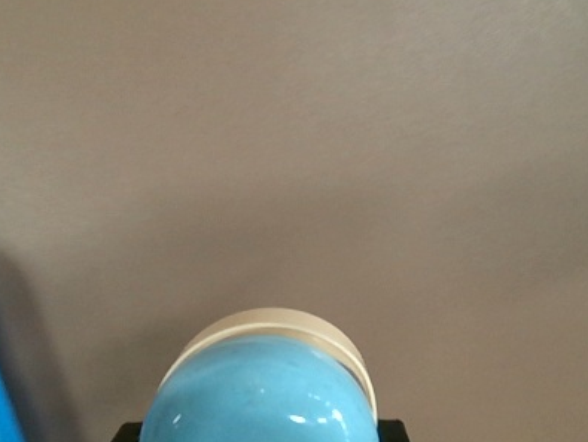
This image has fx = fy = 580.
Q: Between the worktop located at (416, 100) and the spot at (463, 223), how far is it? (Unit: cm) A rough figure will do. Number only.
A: 7
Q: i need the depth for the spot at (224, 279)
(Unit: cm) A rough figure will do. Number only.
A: 32
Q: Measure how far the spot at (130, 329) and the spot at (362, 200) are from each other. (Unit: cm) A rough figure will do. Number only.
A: 15
